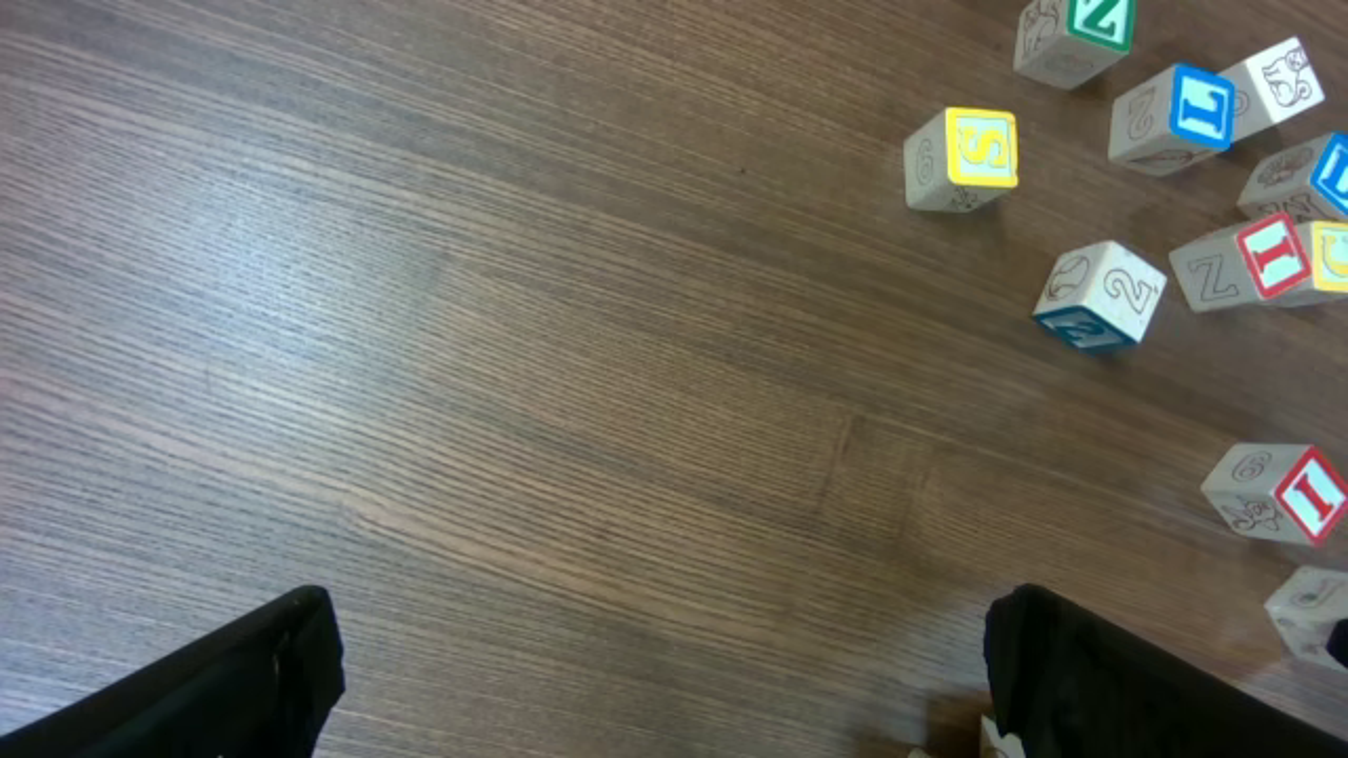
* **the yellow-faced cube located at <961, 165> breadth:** 4 cm
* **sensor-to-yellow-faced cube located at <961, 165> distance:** 25 cm
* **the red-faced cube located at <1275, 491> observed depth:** 27 cm
